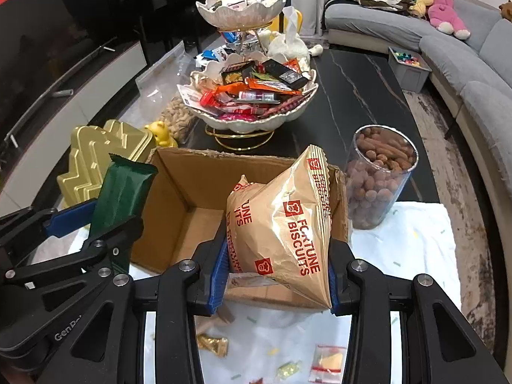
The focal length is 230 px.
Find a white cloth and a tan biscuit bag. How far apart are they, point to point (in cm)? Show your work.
White cloth: pixel (412, 242), depth ~ 31.6 cm
Tan biscuit bag: pixel (278, 222), depth ~ 7.9 cm
Offset in the image plane ~ 26.1 cm
Depth offset = 31.6 - 7.9 = 23.7 cm
Distance = sqrt(offset in the image plane**2 + depth offset**2) = sqrt(26.1**2 + 23.7**2) = 35.3 cm
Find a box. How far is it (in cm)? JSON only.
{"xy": [193, 183], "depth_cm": 31.4}
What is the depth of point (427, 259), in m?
0.29
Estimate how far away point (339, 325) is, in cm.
24.8
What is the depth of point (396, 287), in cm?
6.5
